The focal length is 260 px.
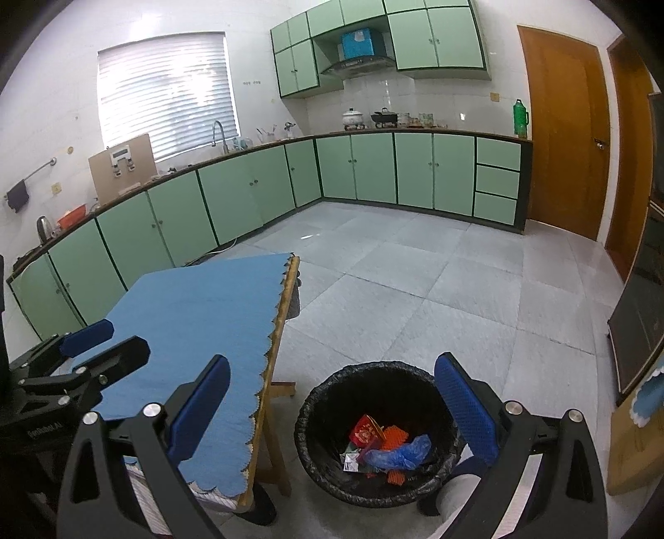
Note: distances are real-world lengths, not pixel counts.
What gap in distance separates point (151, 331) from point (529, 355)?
1.271 meters

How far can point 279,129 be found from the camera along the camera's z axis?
8.535ft

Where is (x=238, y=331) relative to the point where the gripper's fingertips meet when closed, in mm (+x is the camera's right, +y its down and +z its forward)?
(-164, 49, 281)

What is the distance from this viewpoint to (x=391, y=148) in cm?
199.3

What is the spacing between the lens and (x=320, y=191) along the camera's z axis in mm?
2743

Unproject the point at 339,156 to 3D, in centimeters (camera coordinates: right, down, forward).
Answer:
(6.1, -126.5, 236.9)

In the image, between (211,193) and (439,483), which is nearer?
(439,483)

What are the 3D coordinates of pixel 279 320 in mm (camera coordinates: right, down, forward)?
(-93, 68, 435)

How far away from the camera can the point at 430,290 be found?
1.243 meters

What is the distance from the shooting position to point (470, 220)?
6.238ft

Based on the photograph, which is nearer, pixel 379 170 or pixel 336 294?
pixel 336 294

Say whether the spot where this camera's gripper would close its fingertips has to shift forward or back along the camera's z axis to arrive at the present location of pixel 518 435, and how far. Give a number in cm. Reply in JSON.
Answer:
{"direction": "back", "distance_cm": 7.6}

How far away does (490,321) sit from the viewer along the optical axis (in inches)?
39.26

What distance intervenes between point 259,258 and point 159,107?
222.2 cm

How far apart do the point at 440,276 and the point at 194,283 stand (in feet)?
4.019

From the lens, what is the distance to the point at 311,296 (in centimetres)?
134.5

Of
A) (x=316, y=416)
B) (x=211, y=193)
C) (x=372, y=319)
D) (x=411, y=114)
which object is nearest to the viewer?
(x=316, y=416)

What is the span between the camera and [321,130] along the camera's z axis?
2.877m

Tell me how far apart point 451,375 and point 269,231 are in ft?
7.562

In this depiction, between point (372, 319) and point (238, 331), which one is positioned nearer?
point (238, 331)

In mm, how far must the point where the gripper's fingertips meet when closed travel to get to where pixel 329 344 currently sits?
938

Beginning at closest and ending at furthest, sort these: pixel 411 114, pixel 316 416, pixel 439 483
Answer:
1. pixel 439 483
2. pixel 316 416
3. pixel 411 114

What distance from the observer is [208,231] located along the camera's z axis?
1849 millimetres

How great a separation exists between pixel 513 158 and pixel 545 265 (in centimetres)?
82.6

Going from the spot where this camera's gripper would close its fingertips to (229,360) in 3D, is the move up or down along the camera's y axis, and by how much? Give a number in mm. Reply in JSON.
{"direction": "down", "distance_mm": 86}

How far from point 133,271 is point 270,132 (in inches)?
83.17

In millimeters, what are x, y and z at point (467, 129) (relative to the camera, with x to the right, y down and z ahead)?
(1297, -1464, 1876)
